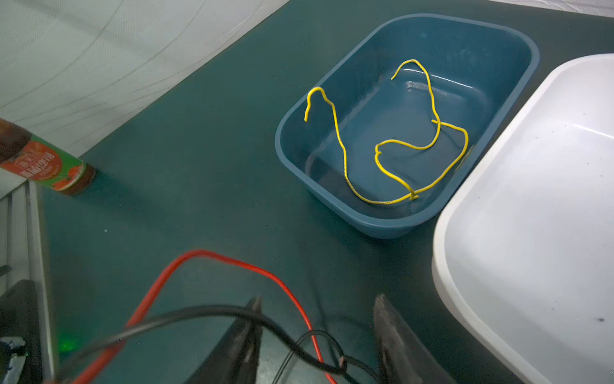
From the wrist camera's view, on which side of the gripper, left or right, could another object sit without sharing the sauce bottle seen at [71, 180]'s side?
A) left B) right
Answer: B) right
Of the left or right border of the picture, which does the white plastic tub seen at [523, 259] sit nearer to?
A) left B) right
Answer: B) right
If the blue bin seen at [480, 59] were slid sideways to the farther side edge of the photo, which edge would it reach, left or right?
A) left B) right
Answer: A) left
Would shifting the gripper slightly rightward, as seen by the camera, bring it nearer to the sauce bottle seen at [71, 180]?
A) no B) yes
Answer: A) no
